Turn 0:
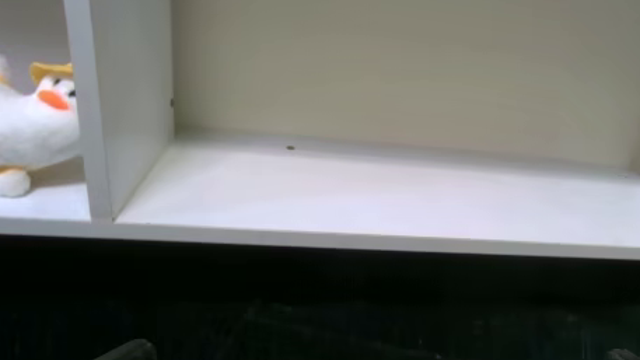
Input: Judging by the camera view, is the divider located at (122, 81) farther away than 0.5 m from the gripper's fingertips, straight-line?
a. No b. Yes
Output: a.
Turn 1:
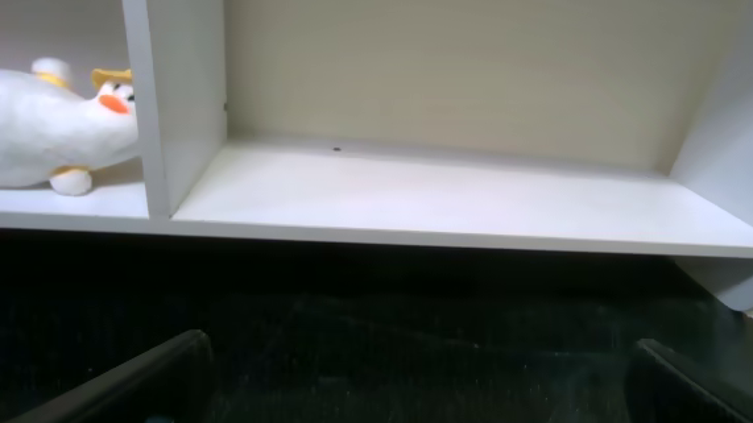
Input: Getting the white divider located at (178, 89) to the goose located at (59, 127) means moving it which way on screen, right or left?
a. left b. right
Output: a.
